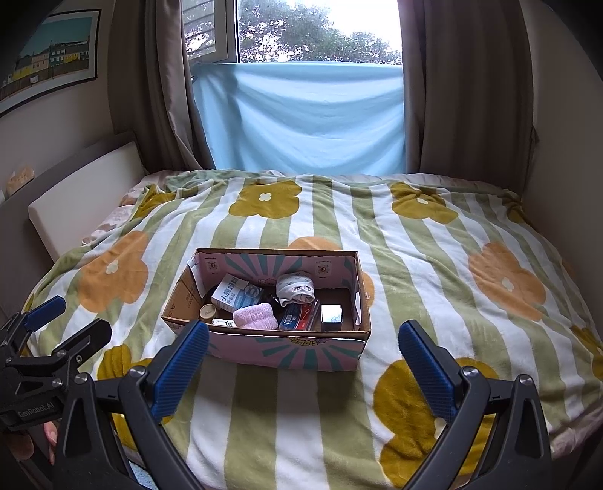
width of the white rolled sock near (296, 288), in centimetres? approx. 7cm
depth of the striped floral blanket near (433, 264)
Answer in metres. approx. 0.48m
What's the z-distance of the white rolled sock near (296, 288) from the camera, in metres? approx. 0.39m
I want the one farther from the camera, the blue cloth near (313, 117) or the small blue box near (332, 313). the blue cloth
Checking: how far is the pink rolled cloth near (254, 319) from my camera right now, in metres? approx. 0.35m
